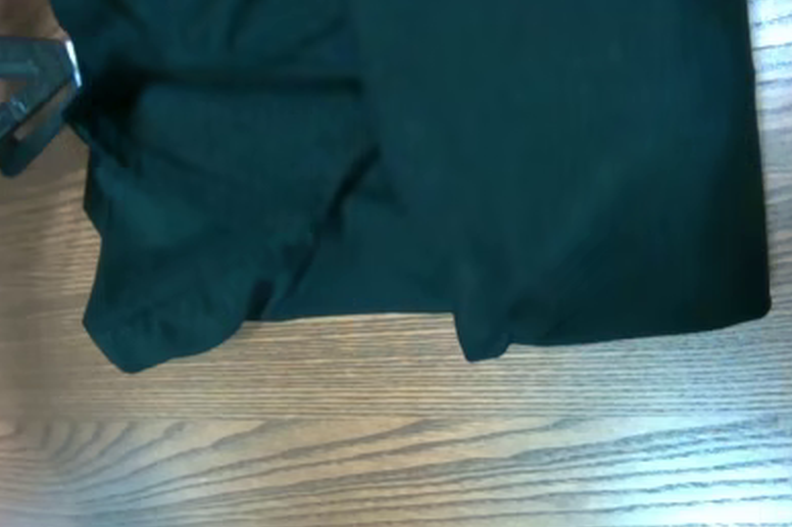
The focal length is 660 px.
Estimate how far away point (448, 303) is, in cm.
30.6
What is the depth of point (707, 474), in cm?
28.6
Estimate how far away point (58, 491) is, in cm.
51.8
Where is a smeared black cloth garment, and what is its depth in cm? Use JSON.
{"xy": [392, 141], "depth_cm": 26.6}
